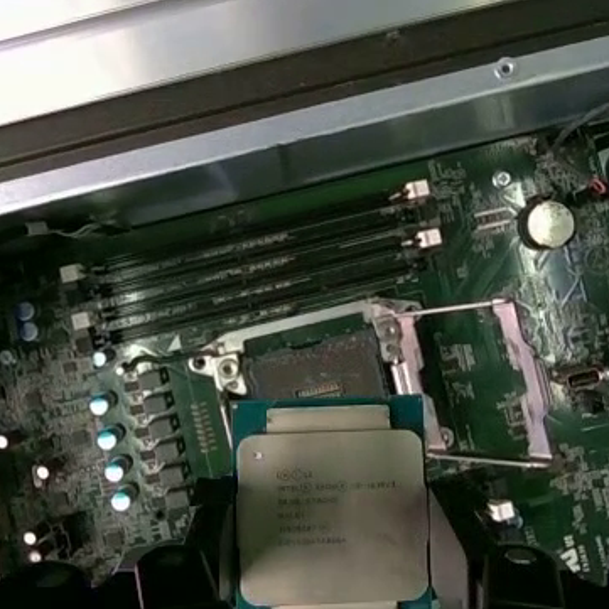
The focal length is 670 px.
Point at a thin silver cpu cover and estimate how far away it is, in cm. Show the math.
Position in the image: (333, 506)
Edges: (328, 431), (334, 603)
Size in pixels = √((334 − 328)² + (603 − 431)²) = 172 px
Real size ≈ 3.7 cm
Distance = focal length × real size / size in pixels = 670 × 3.7 / 172 = 14.4 cm
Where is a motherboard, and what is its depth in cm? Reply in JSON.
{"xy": [459, 279], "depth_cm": 28.9}
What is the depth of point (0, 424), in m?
0.290
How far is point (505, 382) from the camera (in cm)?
28.7
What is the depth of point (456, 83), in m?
0.143
